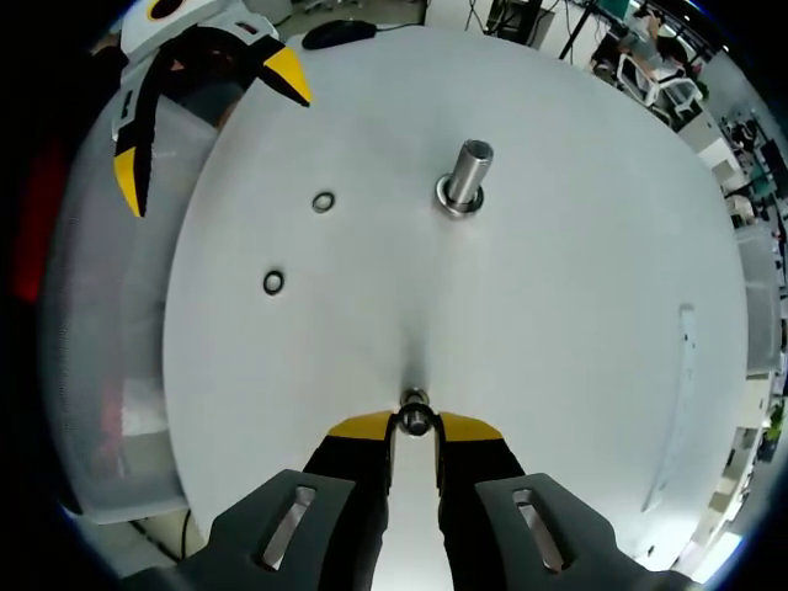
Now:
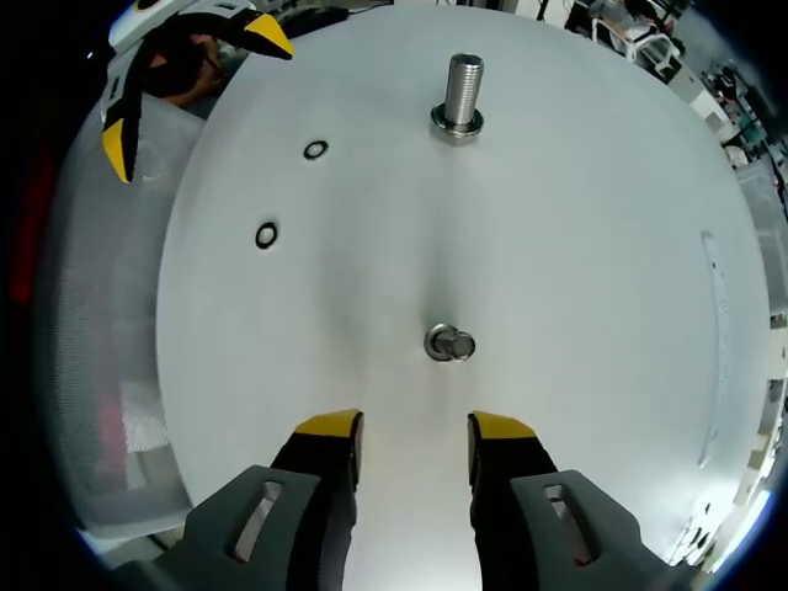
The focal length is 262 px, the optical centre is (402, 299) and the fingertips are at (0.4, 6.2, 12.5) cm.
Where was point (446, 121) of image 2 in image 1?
[448, 198]
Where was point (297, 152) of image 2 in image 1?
[305, 201]
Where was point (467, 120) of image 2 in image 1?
[468, 199]
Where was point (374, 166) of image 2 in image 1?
[377, 234]
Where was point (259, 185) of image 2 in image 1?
[267, 227]
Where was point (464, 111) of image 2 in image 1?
[467, 194]
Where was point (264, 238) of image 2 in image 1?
[271, 285]
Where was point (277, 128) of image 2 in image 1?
[287, 172]
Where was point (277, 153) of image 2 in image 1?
[286, 195]
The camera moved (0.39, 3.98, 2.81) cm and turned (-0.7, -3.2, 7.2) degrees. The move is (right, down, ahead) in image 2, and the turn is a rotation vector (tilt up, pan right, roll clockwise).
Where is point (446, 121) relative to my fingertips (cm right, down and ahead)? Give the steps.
Same point in image 1: (448, 198)
Lens distortion: too large to triangulate
Depth ≈ 14.3 cm
Right of the camera ≈ 2.9 cm
Down from the camera ≈ -11.8 cm
Offset = (right, down, depth) − fingertips = (2.9, -11.8, 14.3) − (0.4, 6.2, 12.5) = (2.5, -18.0, 1.8) cm
Between the fingers? no
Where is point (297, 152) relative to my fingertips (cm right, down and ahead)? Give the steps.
Same point in image 1: (305, 201)
Lens distortion: too large to triangulate
Depth ≈ 16.4 cm
Right of the camera ≈ -7.9 cm
Down from the camera ≈ -11.2 cm
Offset = (right, down, depth) − fingertips = (-7.9, -11.2, 16.4) − (0.4, 6.2, 12.5) = (-8.3, -17.4, 3.9) cm
Between the fingers? no
